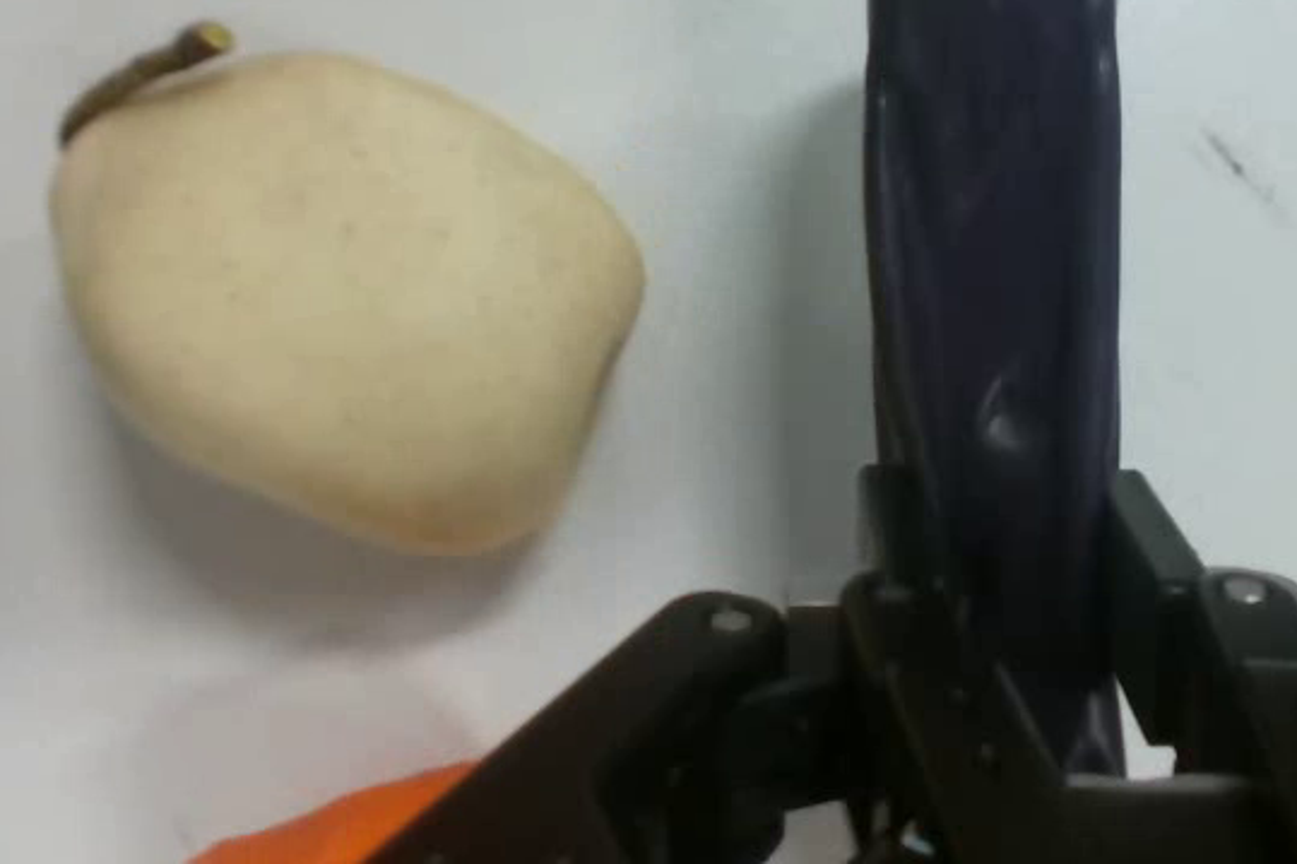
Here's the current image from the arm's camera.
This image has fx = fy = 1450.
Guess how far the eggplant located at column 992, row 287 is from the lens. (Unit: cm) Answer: 17.4cm
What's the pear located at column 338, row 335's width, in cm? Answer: 6.1cm
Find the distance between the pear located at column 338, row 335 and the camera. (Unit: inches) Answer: 7.6in
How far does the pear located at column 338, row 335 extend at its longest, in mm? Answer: 86mm
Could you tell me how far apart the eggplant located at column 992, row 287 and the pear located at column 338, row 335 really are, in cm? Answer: 8.6cm
